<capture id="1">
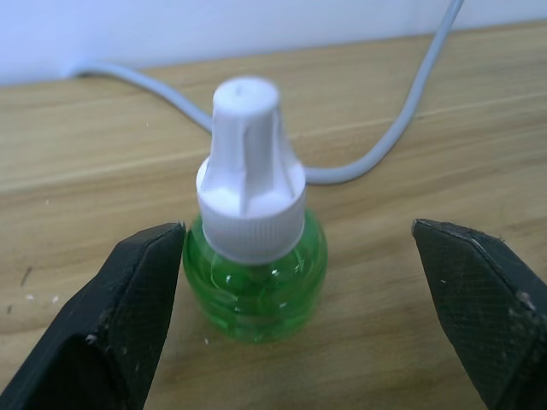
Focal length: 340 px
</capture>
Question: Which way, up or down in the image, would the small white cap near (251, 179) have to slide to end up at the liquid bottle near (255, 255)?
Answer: down

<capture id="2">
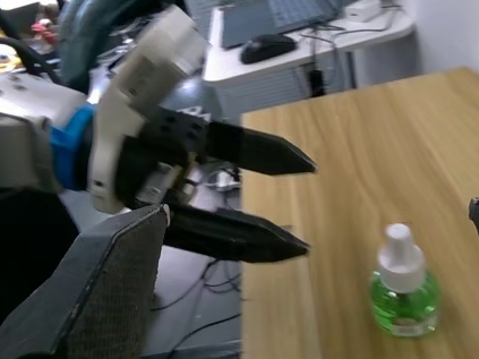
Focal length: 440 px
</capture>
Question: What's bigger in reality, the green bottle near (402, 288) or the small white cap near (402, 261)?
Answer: the green bottle

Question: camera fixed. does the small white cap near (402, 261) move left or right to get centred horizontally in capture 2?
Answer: left

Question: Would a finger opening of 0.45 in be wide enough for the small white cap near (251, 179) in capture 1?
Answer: no

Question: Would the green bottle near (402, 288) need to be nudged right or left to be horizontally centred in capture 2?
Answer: left

